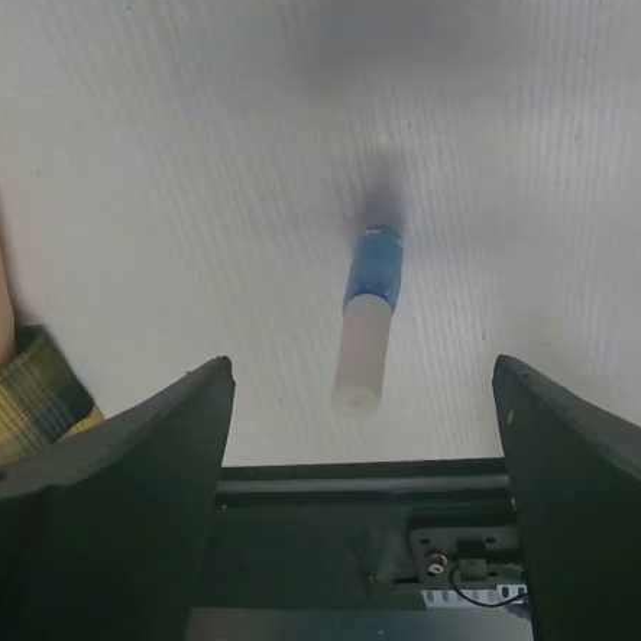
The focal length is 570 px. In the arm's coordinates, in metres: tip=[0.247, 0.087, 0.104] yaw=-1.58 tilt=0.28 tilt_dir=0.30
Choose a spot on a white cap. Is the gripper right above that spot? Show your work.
White cap: pixel (368, 314)
Where the gripper would land: (385, 210)
Offset right in the image: about -0.002 m
Offset up in the image: about -0.012 m
Image right, in the arm's axes = (cos(yaw), sin(yaw)) = (cos(-1.58), sin(-1.58)) = (-0.009, -1.000)
Image up, in the arm's axes = (-sin(yaw), cos(yaw)) = (1.000, -0.009)
Move = offset right * image right + offset up * image up = -0.002 * (-0.009, -1.000) + (-0.012) * (1.000, -0.009) = (-0.012, 0.002) m
New position = tip + move = (0.247, 0.087) + (-0.012, 0.002) = (0.235, 0.089) m
Distance to move = sqrt((-0.012)^2 + 0.002^2) = 0.012 m
Lined up (within 0.02 m)? 0.012 < 0.02, so yes
